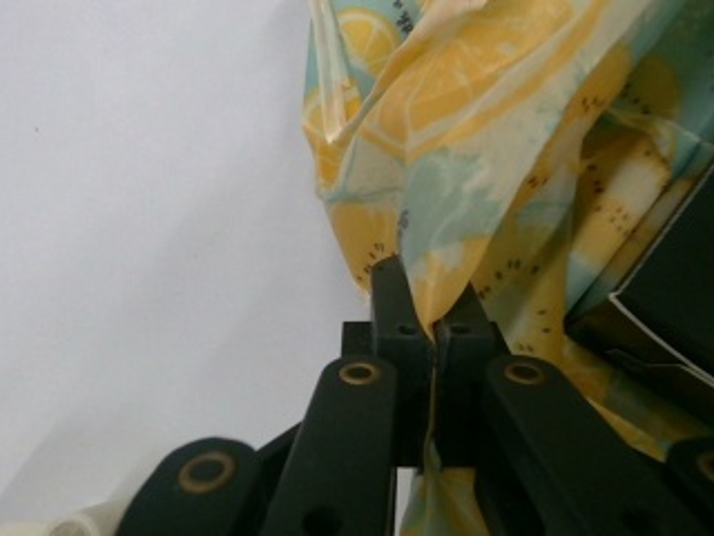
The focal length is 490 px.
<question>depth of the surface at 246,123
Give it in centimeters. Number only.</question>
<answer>17.8</answer>
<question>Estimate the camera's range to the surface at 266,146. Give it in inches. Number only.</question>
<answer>6.8</answer>
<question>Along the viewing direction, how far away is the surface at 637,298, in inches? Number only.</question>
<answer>3.5</answer>
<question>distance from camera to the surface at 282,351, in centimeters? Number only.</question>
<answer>15.5</answer>
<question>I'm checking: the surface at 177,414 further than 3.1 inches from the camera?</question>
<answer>yep</answer>
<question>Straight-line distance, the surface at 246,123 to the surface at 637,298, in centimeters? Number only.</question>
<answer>14.1</answer>
